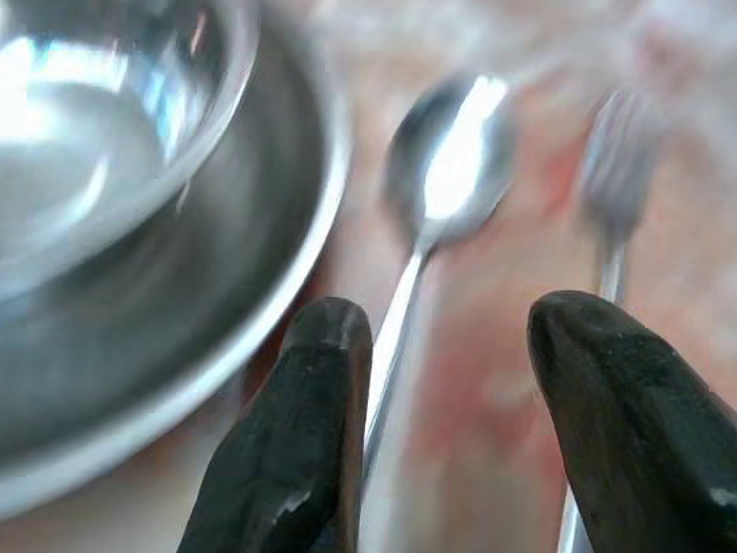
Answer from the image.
Question: Is the gap between the camera and pixel column 65, row 363 smaller than 0.2 metres?
Answer: yes

Question: Where along the depth axis is pixel column 656, row 268, counting from the camera? (Unit: m)
Answer: about 0.173 metres

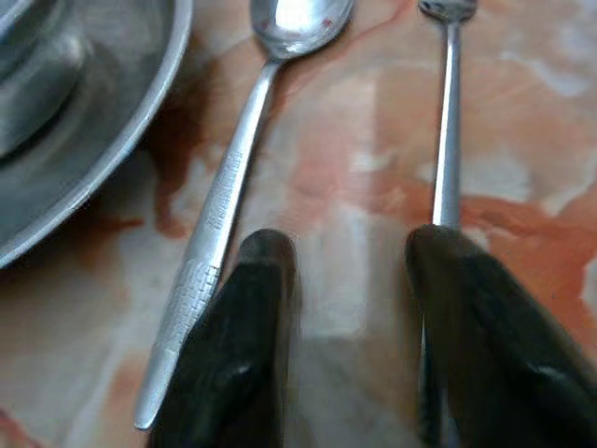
Question: Is the gap between the camera and pixel column 112, row 104 smaller than 0.08 metres?
Answer: no

Question: Where along the depth axis is pixel column 378, row 133, counting from the camera? (Unit: m)
Answer: about 0.124 metres

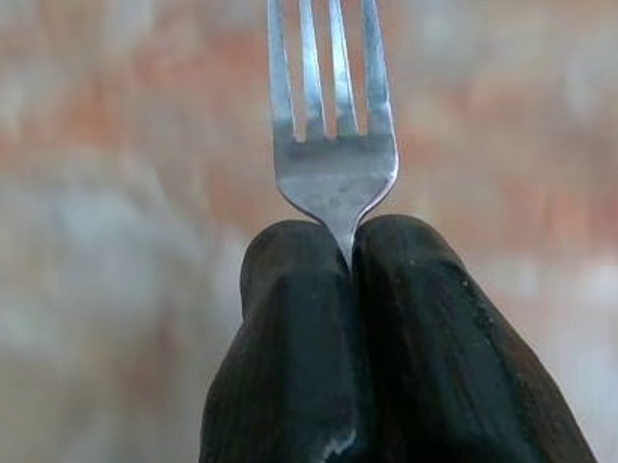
Question: Is the gap between the camera and pixel column 160, row 331 smaller than 0.1 metres?
Answer: no

Question: Where along the depth axis is pixel column 3, row 314, counting from the camera? (Unit: m)
Answer: about 0.175 metres

